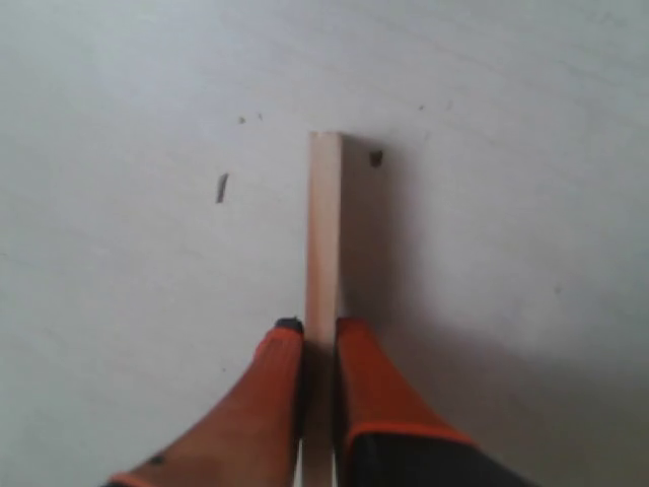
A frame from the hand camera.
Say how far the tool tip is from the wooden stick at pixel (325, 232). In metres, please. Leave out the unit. 0.035
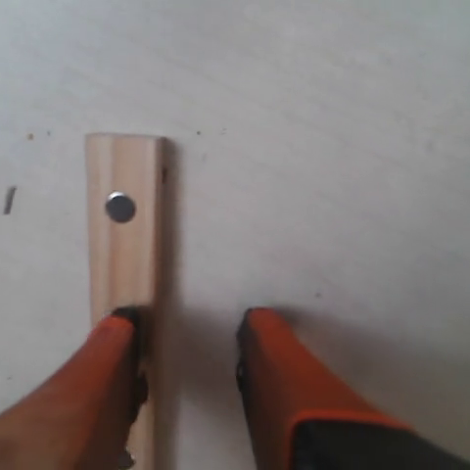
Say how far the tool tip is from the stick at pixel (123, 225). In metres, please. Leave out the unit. 0.035
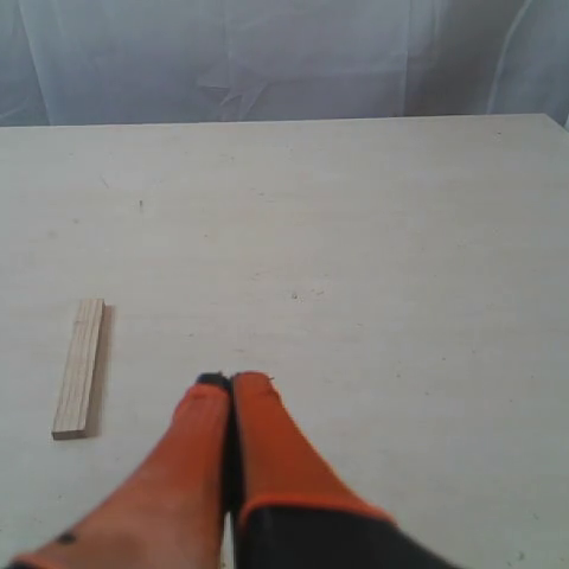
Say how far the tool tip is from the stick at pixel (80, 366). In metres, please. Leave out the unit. 0.255
